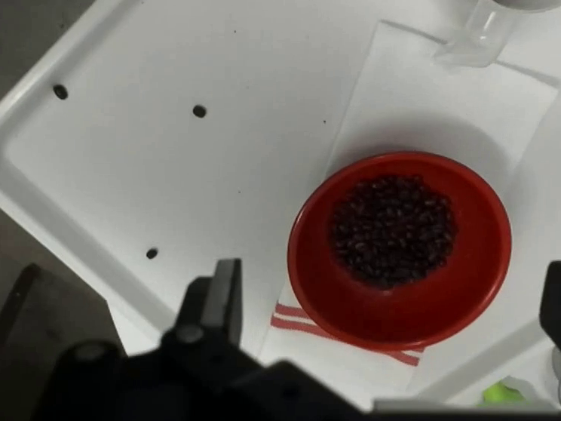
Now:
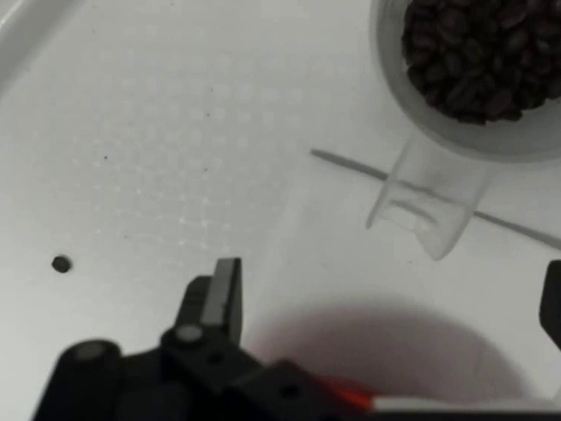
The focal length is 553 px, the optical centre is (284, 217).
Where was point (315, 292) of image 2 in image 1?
[380, 114]
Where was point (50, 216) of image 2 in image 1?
[191, 76]
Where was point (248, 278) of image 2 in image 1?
[335, 109]
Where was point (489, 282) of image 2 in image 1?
[485, 98]
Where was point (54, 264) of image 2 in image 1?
[194, 111]
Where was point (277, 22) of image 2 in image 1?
out of view
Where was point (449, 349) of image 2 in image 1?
[460, 143]
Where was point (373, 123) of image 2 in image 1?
[420, 1]
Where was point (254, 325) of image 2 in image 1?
[338, 141]
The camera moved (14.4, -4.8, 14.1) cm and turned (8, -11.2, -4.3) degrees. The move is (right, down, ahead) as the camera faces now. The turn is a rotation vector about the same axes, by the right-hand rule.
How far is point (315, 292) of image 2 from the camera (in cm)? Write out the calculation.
Same point in image 1: (380, 114)
Lens distortion: small
Corrected for the turn = (380, 114) rotated by (-8, 11.2, 4.3) degrees = (499, 201)
Disparity in x = 499 - 315 = 184 px
Pixels from centre = 499 - 284 = 215 px
Depth = (focal length * move right - pixels from centre * move ahead) / disparity = (553 * 14.4 - 215 * 14.1) / 184 = (7963.2 - 3031.5) / 184 = 4931.7 / 184 = 26.8 cm
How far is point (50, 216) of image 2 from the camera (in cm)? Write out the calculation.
Same point in image 1: (191, 76)
Lens distortion: small
Corrected for the turn = (191, 76) rotated by (-8, 11.2, 4.3) degrees = (309, 155)
Disparity in x = 309 - 50 = 259 px
Pixels from centre = 309 - 284 = 25 px
Depth = (focal length * move right - pixels from centre * move ahead) / disparity = (553 * 14.4 - 25 * 14.1) / 259 = (7963.2 - 352.5) / 259 = 7610.7 / 259 = 29.4 cm
